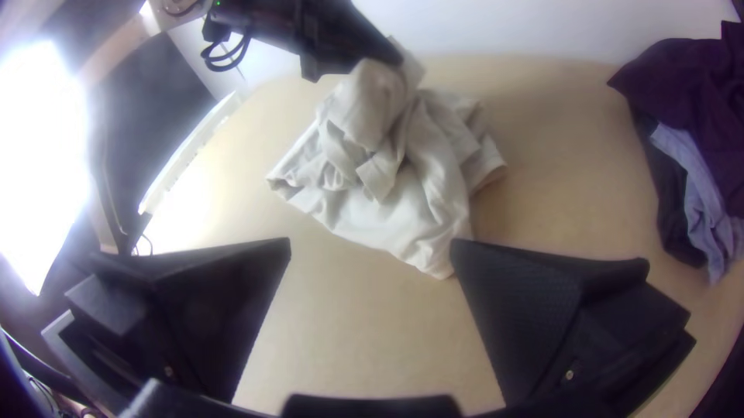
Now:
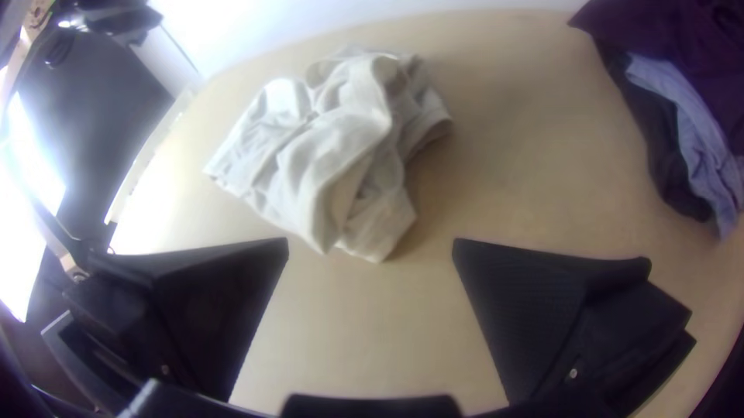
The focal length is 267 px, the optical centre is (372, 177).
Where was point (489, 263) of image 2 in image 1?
on the gripper
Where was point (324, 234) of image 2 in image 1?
[401, 253]
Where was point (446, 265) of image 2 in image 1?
hidden
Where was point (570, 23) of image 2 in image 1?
[608, 83]
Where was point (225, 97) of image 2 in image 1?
[277, 108]
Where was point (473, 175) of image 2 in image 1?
[519, 215]
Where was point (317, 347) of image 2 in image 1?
[378, 350]
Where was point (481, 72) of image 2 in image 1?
[530, 122]
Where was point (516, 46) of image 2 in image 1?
[560, 97]
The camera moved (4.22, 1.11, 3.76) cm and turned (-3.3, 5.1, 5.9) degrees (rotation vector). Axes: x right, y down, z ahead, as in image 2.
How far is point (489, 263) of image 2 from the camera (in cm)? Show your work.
Same point in image 1: it moves with the camera, so can't triangulate
Depth by eye ≈ 7.6 cm
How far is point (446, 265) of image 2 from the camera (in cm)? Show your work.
Same point in image 1: hidden, so can't triangulate
Depth by eye ≈ 16.9 cm
